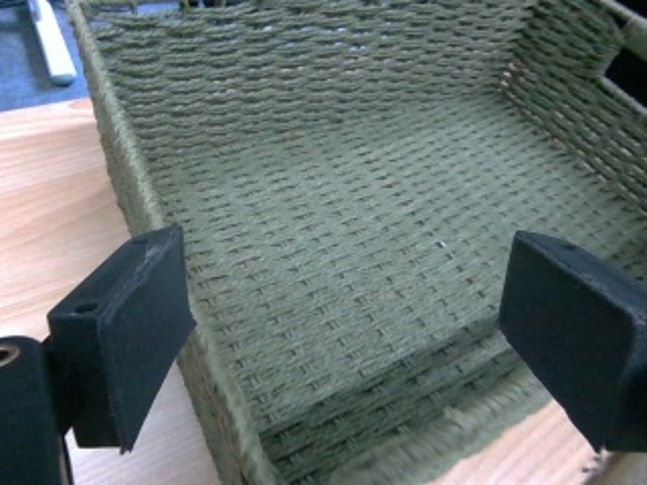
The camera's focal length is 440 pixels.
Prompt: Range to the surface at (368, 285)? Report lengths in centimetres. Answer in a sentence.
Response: The surface at (368, 285) is at a depth of 28.0 cm.

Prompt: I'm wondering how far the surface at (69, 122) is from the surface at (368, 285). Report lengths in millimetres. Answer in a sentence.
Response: distance from the surface at (368, 285) to the surface at (69, 122) is roughly 263 mm

